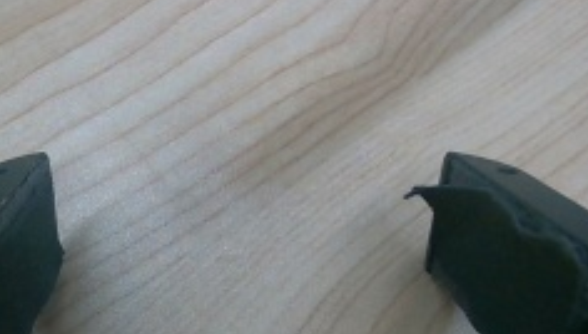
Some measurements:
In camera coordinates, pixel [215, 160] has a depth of 4.5 in.
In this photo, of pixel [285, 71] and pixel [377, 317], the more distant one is pixel [285, 71].
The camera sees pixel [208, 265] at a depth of 4.1 in.
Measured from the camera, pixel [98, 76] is 4.7 in away.
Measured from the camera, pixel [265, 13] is 5.4 in away.
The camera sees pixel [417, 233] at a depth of 4.5 in.
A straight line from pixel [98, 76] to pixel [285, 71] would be 1.7 in long.
